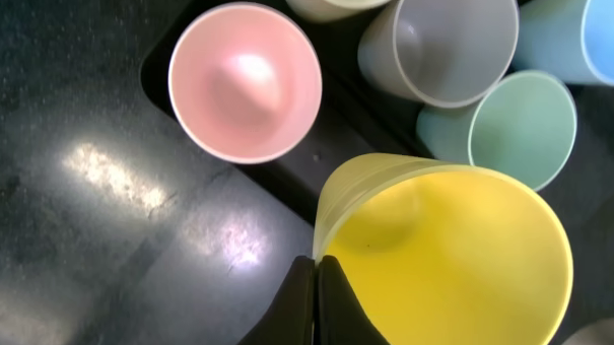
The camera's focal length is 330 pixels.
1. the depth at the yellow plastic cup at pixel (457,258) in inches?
5.6 inches.
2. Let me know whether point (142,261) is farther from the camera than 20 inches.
No.
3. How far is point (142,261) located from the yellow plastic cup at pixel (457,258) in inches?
8.9 inches.
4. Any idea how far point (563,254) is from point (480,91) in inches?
4.6 inches.
